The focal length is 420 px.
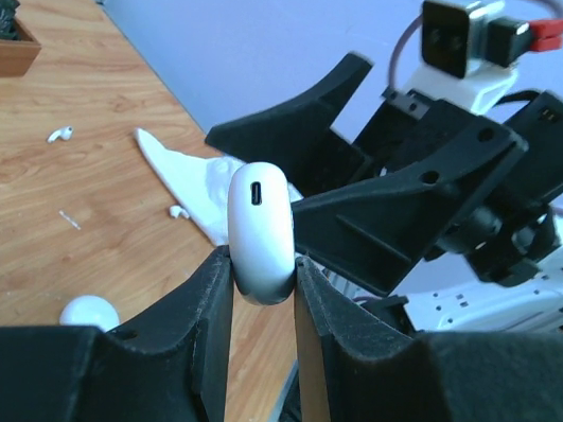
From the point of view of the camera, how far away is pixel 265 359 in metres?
0.50

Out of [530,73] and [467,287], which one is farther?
[530,73]

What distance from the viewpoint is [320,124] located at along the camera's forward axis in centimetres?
28.1

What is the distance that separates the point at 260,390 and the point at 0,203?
12.82 inches

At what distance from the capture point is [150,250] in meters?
0.46

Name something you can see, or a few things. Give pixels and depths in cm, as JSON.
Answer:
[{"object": "crumpled white paper", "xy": [186, 175], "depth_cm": 60.4}]

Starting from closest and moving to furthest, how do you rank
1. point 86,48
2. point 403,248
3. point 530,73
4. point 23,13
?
point 403,248
point 23,13
point 86,48
point 530,73

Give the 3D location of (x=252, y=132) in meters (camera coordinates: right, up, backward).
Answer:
(-0.018, 0.050, -0.261)

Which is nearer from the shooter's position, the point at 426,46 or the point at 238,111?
the point at 426,46

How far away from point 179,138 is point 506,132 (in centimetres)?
55.6

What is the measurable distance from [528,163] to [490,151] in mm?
101

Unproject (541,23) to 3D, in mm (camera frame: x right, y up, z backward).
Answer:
(139, 100, -224)

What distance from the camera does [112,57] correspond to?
2.172ft

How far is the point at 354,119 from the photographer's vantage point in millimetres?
763

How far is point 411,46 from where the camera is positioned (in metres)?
0.69

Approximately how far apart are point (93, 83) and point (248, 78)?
12.11 inches

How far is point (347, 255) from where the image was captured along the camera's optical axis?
20.5cm

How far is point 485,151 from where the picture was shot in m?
0.19
